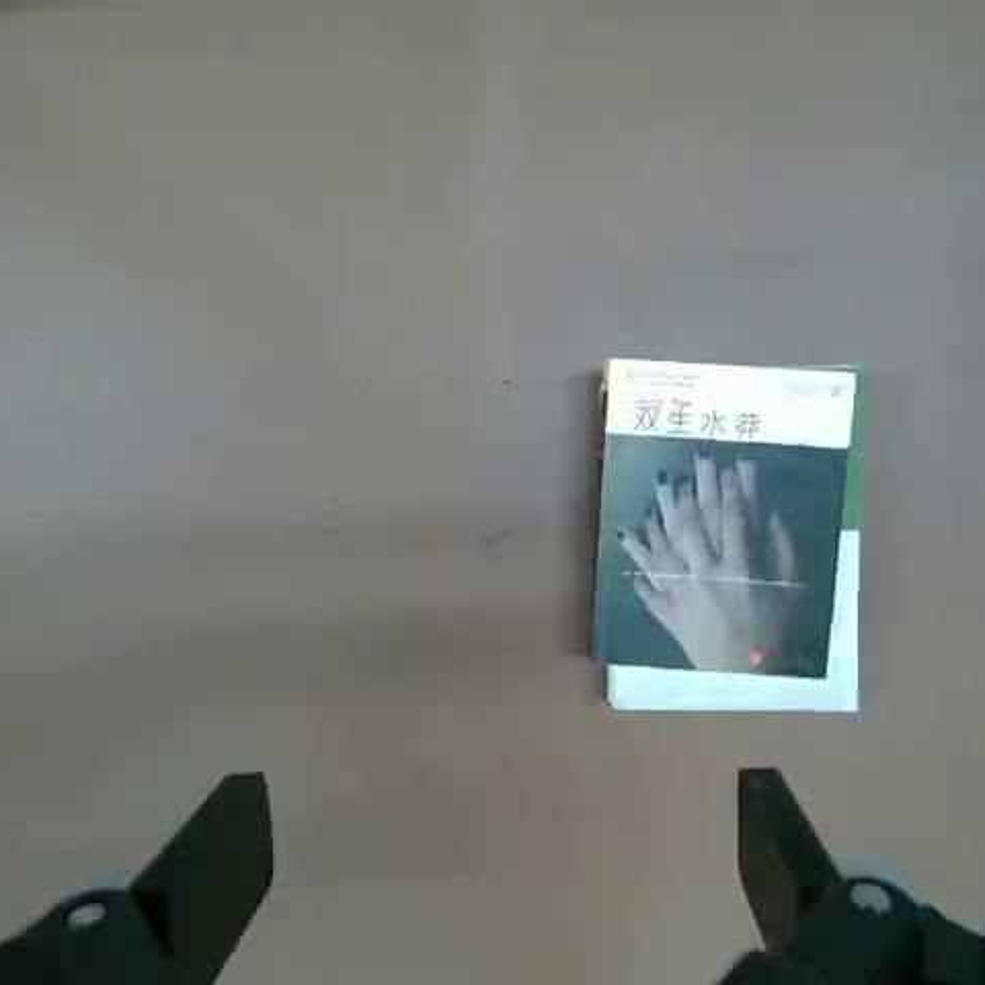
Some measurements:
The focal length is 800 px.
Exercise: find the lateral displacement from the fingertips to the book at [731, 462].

It comes to 12.6 cm to the right.

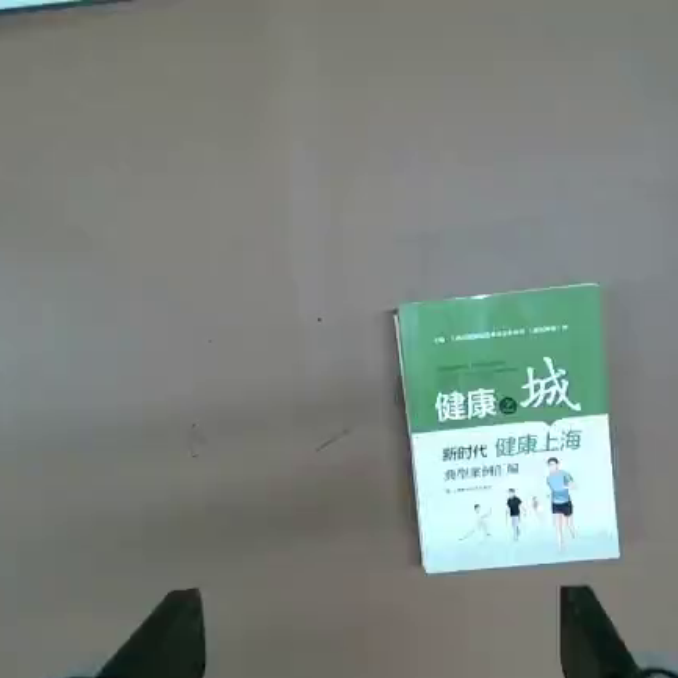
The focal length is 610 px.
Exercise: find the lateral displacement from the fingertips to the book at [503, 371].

It comes to 7.9 cm to the right.

